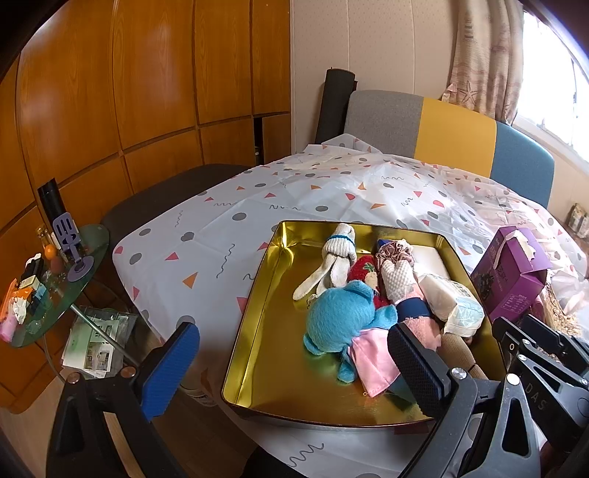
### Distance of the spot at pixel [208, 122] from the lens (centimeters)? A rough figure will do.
90 centimetres

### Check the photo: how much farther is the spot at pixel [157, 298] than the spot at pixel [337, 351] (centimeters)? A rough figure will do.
8 centimetres

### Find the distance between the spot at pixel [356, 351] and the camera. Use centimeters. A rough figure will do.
19 centimetres

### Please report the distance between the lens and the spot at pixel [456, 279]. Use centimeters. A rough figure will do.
27 centimetres

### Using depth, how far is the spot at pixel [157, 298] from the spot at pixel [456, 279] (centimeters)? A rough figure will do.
45 centimetres

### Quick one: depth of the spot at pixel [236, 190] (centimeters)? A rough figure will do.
59 centimetres

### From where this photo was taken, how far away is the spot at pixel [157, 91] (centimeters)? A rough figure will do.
60 centimetres

